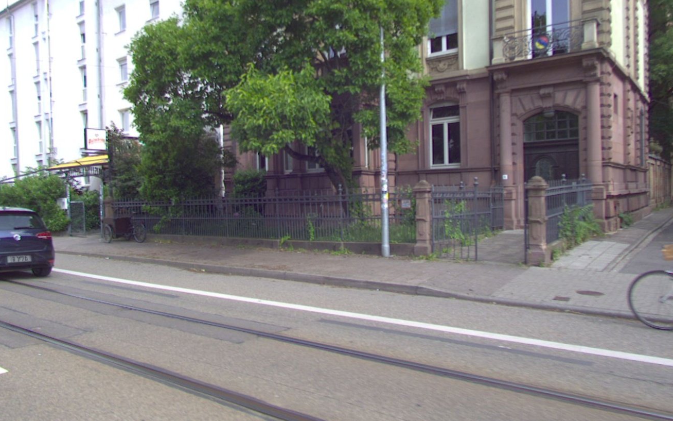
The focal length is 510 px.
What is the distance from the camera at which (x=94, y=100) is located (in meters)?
30.4

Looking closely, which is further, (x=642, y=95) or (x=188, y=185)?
(x=642, y=95)

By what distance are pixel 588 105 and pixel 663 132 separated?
72.7ft

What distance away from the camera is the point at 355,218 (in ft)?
50.0

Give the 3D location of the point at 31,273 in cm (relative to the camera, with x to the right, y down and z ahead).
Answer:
(-534, 107, 875)

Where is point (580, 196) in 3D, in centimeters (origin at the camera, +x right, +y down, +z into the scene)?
(612, -36, 1322)

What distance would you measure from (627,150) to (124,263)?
16.4 m

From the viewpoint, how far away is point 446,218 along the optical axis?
1266 cm

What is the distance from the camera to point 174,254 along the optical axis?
1503cm

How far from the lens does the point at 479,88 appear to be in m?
16.9

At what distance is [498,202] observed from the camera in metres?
16.0

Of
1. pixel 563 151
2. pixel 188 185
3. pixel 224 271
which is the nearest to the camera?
pixel 224 271

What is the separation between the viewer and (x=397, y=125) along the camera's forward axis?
12306 millimetres

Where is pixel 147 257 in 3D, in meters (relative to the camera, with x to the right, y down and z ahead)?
(-5.46, 1.34, 14.61)

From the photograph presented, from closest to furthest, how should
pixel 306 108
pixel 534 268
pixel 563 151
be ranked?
pixel 534 268 < pixel 306 108 < pixel 563 151

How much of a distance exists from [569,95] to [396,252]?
746 centimetres

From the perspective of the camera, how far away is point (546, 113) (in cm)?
1558

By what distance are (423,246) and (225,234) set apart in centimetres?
922

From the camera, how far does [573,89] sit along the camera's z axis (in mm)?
15070

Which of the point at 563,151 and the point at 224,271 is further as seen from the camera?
the point at 563,151

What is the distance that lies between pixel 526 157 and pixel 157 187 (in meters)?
12.0

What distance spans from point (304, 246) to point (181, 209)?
5.50 m
